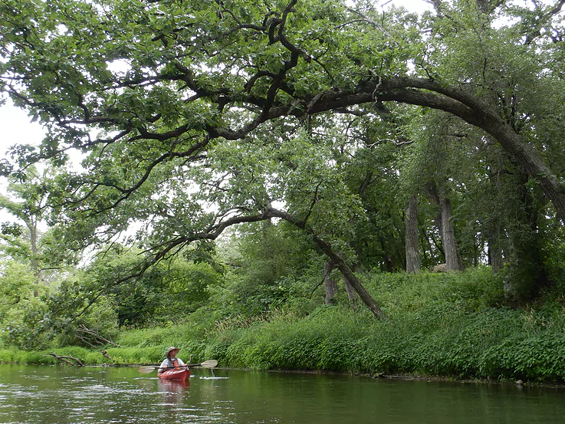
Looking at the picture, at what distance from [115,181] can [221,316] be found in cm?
1316

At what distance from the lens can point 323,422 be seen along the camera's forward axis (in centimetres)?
731

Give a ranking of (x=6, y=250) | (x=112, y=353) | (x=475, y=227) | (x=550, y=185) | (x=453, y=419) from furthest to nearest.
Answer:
(x=112, y=353), (x=6, y=250), (x=475, y=227), (x=550, y=185), (x=453, y=419)

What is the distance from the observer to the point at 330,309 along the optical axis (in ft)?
64.0

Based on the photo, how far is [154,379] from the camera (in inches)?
657

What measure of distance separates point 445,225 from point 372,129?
5.28 metres

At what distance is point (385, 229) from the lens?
85.4 ft

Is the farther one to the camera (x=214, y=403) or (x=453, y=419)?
(x=214, y=403)

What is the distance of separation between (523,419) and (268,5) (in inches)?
338

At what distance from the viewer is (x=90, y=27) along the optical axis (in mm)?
8735

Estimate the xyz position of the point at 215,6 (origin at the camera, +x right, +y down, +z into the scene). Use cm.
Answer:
(-116, -359, 890)

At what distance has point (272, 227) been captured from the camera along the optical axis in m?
25.5

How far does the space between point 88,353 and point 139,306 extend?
7.59m

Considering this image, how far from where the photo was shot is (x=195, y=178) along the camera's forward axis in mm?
16084

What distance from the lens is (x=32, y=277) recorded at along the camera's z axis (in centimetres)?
3172

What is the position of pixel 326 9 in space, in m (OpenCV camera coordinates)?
(0.91, -4.14, 10.38)

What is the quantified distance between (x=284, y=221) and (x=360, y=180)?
4.47 metres

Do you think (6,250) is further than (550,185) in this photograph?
Yes

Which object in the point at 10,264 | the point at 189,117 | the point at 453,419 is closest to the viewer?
the point at 453,419

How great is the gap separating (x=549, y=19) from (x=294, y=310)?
549 inches

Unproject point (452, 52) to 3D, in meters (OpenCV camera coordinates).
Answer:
(4.57, -4.28, 13.55)

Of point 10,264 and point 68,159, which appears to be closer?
point 68,159

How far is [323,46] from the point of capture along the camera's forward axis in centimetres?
1058
